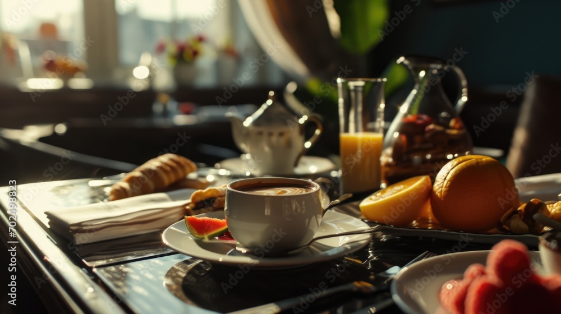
### What's the actual width across the drinking glass at x=361, y=133 in cm? Return JSON.
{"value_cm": 5.2}

### How long is the white plate at x=298, y=259 please in cm? Return JSON.
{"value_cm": 17.3}

### What's the minimum gripper opening that fits around the glass carafe at x=425, y=124 in cm? Return JSON.
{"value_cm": 8.8}

### Check the length of the drinking glass at x=361, y=133. I need it in cm. Return JSON.
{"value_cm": 13.5}

